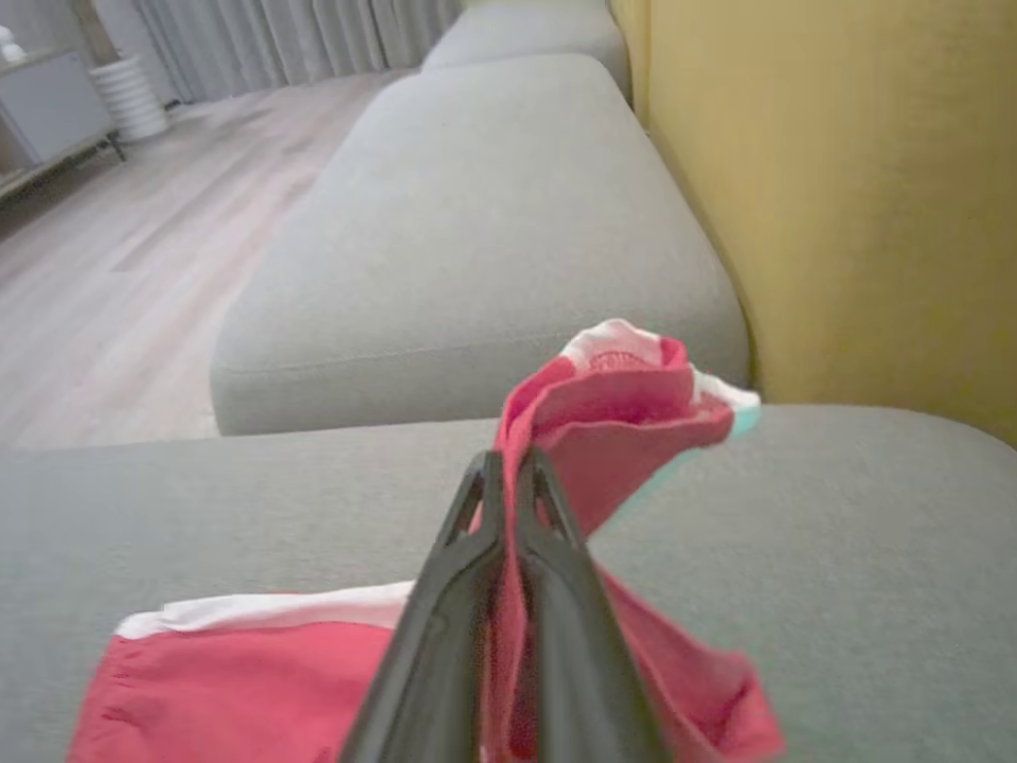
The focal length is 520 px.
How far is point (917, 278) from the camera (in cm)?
34.5
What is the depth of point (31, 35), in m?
2.27
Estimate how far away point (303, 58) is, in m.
2.99
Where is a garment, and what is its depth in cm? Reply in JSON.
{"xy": [232, 679], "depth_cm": 19.9}
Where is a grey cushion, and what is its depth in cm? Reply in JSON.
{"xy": [491, 229], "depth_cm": 57.1}
